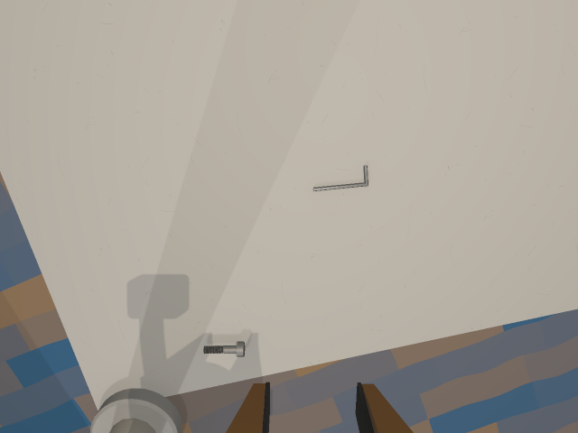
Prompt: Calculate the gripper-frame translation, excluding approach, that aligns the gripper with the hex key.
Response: 0.047 m right and 0.023 m up.

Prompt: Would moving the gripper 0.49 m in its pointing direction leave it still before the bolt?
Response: no

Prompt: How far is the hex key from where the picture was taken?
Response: 0.400 m, roughly.

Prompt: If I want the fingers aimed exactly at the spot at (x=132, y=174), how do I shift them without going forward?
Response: The offset is 0.150 m left and 0.032 m up.

